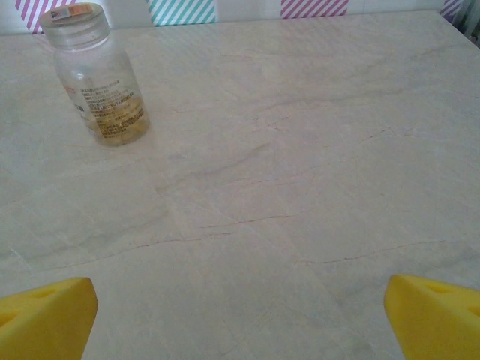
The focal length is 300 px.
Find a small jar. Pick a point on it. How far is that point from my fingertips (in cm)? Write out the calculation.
Where the fingertips would meet: pixel (241, 292), depth: about 9.3 cm
Small jar: pixel (94, 69), depth: about 20.0 cm
Ahead = object depth - fingertip depth = 20.0 - 9.3 = 10.7 cm
Right of the fingertips: about -9.9 cm
Down from the fingertips: about -11.2 cm
Distance = sqrt(ahead^2 + right^2 + down^2) = sqrt(10.7^2 + (-9.9)^2 + (-11.2)^2) = 18.4 cm
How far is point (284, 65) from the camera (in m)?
0.315
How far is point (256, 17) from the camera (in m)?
0.397
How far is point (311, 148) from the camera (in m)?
0.232
